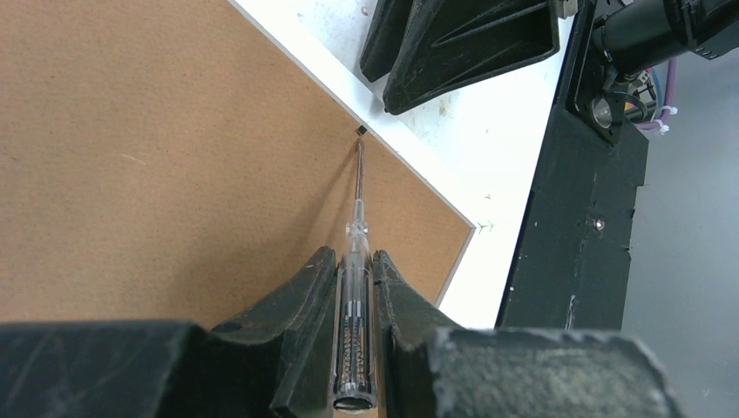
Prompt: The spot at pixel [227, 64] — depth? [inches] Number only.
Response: 6.9

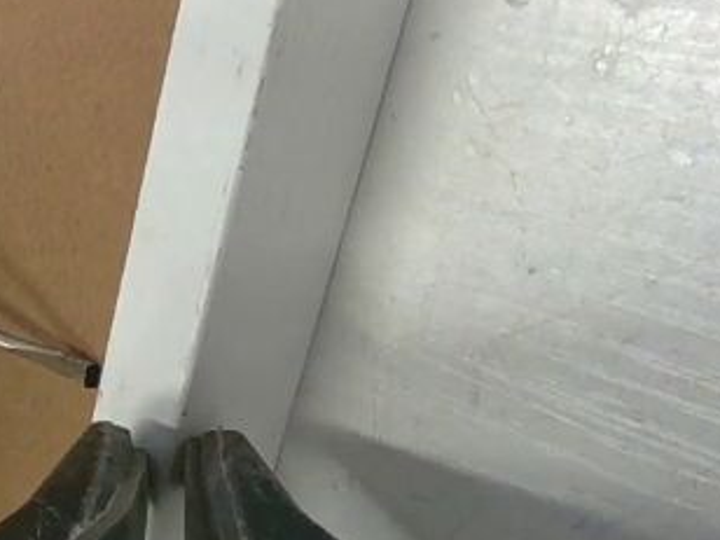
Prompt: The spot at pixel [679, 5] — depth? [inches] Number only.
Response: 4.8

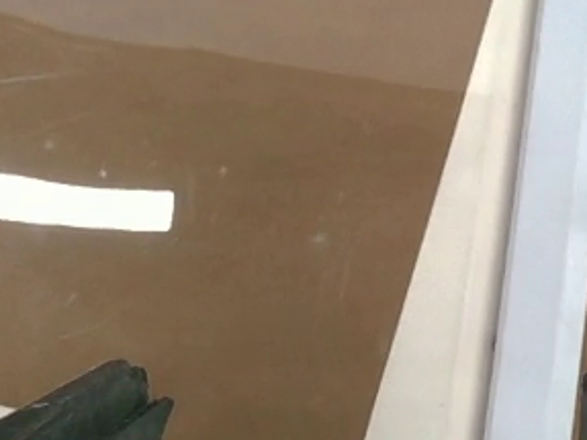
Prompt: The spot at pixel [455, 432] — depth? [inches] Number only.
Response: 12.0

